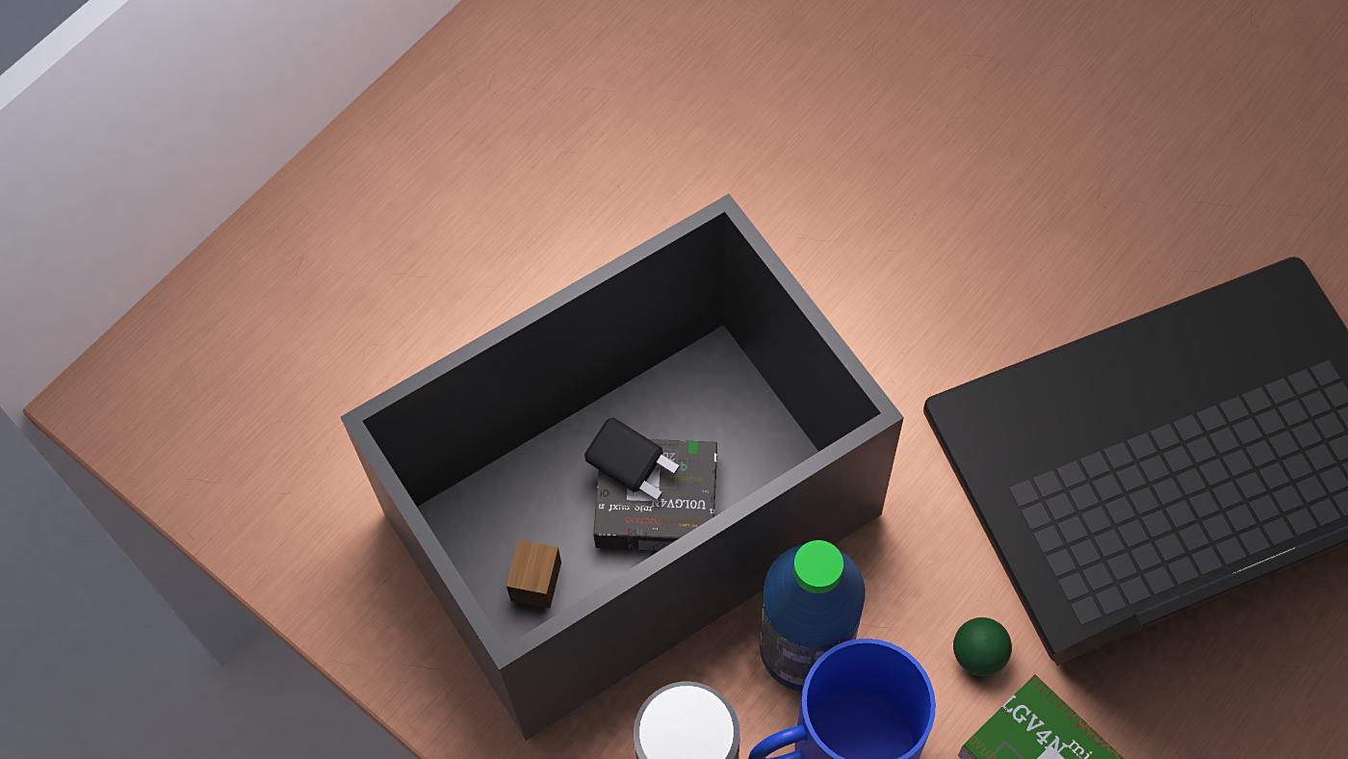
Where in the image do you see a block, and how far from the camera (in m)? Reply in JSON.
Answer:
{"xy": [533, 573], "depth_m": 1.255}

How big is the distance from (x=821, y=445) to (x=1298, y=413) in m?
0.35

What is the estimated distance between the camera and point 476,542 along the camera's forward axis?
1.30 meters

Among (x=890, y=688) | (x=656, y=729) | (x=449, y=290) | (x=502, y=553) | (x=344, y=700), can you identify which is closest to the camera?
(x=656, y=729)

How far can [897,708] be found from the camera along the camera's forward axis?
123.7 cm

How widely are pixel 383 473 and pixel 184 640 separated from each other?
0.90 m

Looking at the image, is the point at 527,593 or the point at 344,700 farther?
the point at 344,700

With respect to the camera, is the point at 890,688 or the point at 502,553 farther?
the point at 502,553

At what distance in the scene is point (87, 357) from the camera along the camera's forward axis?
1374 millimetres

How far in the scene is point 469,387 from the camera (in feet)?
3.97

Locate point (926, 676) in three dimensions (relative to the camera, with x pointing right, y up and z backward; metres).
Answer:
(0.159, -0.187, -1.137)

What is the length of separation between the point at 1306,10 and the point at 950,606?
0.60 metres

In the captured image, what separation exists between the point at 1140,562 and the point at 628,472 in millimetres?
366

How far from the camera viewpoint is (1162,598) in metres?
1.26

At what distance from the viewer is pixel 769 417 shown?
52.66 inches

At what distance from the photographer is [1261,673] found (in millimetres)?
1250

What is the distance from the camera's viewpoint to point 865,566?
1289 mm

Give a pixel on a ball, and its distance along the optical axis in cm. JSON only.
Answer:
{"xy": [982, 646], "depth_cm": 122.2}

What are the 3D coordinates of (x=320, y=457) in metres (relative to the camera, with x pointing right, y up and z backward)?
(-0.261, -0.057, -1.334)
